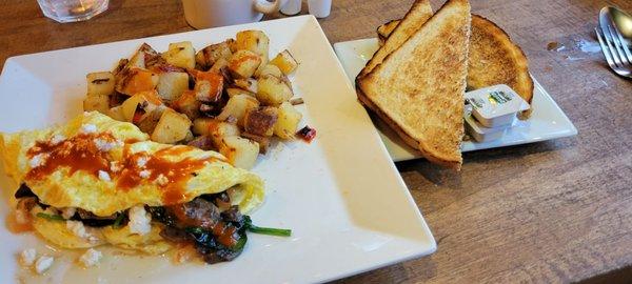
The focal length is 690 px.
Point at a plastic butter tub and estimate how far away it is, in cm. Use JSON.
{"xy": [495, 105], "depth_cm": 47.2}
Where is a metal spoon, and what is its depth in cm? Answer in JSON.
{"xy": [617, 21], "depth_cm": 59.5}
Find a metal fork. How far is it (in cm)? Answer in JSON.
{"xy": [615, 49], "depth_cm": 57.7}
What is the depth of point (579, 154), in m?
0.489
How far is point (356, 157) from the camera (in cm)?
46.4
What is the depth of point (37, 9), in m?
0.624
